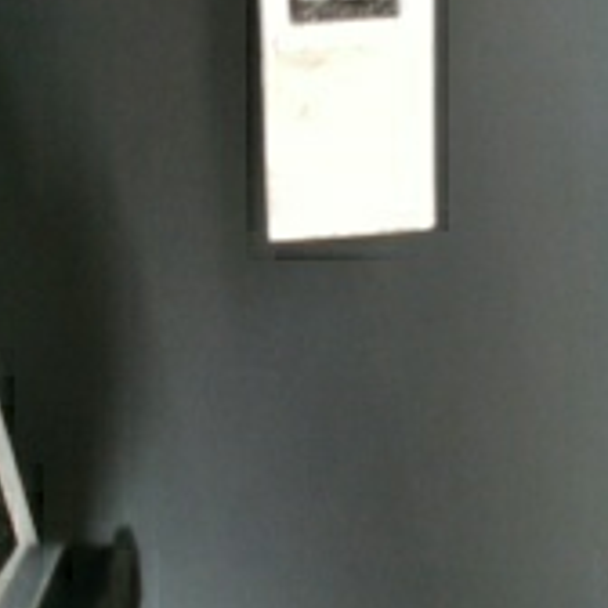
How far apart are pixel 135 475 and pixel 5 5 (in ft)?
0.218

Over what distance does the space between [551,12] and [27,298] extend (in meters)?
0.128

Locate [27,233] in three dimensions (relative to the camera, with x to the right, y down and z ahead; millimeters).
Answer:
(-63, -9, 135)

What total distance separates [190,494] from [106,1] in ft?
0.219

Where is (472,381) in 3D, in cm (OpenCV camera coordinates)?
(4.1, 1.1, 13.8)

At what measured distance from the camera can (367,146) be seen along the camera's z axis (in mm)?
108

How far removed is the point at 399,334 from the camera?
0.137m

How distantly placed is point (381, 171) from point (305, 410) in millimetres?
44

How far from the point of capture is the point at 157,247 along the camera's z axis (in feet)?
0.445

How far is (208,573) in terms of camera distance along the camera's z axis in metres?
0.142

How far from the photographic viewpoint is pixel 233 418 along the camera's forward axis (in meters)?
0.139

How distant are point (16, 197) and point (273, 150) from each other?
6.5cm

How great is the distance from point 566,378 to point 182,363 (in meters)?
0.093

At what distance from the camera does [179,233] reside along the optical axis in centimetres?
13.5

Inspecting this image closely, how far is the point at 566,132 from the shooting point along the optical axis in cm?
13.3

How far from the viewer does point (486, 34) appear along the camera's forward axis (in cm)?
13.1

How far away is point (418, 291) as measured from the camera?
136 millimetres

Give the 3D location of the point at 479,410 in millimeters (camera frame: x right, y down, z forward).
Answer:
(43, 15, 139)
